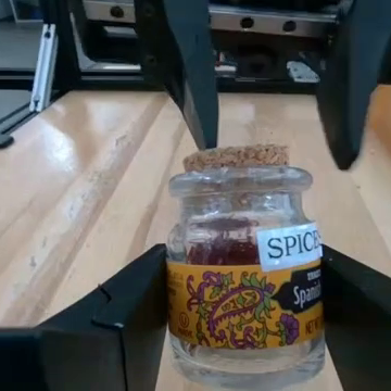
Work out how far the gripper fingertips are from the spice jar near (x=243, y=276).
3.0 cm
